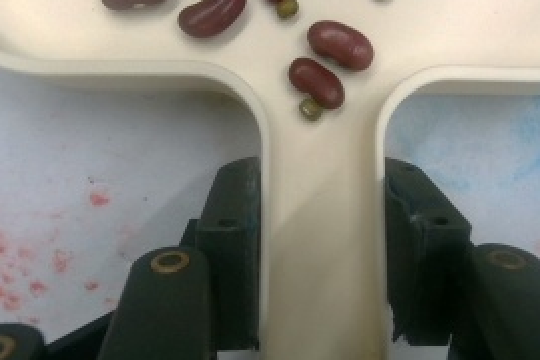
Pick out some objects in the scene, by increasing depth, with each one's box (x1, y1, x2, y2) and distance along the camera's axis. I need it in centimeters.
red kidney bean: [307, 20, 375, 70]; 10.3 cm
red kidney bean: [289, 58, 345, 109]; 10.4 cm

